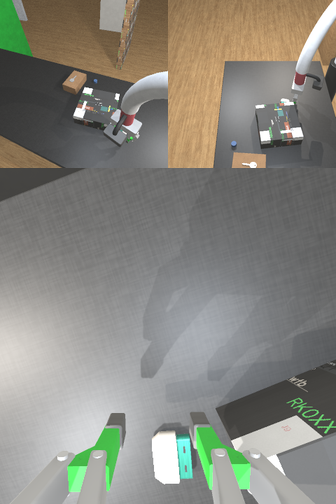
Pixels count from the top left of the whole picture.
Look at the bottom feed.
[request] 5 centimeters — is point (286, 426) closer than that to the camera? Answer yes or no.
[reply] No
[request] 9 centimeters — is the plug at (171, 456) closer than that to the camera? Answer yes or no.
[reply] No
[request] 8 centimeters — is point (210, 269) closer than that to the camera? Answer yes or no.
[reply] No
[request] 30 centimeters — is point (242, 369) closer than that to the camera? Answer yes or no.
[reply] Yes
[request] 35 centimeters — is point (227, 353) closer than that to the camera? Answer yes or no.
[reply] Yes
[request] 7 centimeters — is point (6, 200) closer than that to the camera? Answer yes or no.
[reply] No
